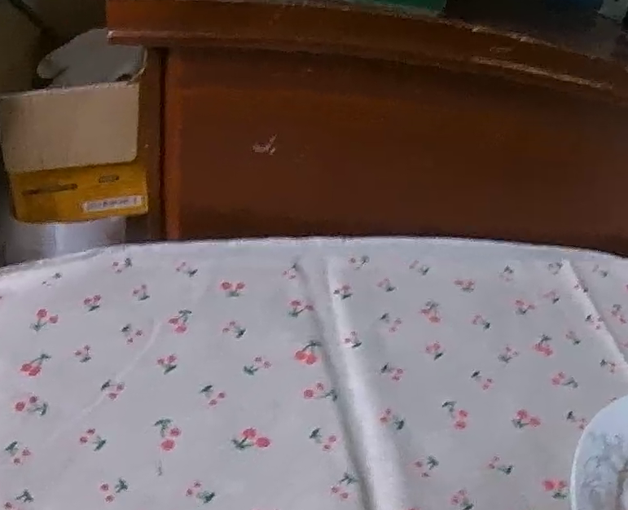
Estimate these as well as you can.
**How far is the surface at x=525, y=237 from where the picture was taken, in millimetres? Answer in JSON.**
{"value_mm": 454}

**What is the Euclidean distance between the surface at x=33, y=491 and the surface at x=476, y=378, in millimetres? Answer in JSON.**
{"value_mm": 249}

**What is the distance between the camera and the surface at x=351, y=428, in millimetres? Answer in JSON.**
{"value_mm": 303}

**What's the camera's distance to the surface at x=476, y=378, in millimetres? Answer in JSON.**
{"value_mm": 341}

